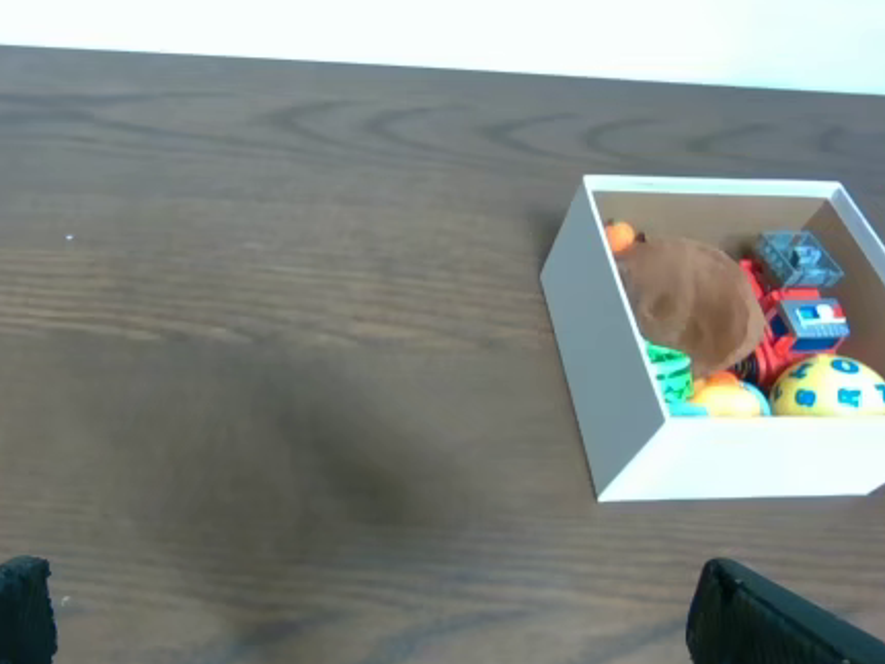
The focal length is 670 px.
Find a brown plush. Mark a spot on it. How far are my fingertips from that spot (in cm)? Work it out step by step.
Where the fingertips would meet: at (356, 595), depth ≈ 9.5 cm
Brown plush: at (693, 299), depth ≈ 40.9 cm
Forward = object depth - fingertip depth = 40.9 - 9.5 = 31.4 cm
Right of the fingertips ≈ 20.4 cm
Down from the fingertips ≈ -7.1 cm
Total distance = √(forward² + right² + down²) = √(31.4² + 20.4² + (-7.1)²) = 38.1 cm
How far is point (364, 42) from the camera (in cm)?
64.6
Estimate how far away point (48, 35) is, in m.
0.635
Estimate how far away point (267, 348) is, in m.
0.463
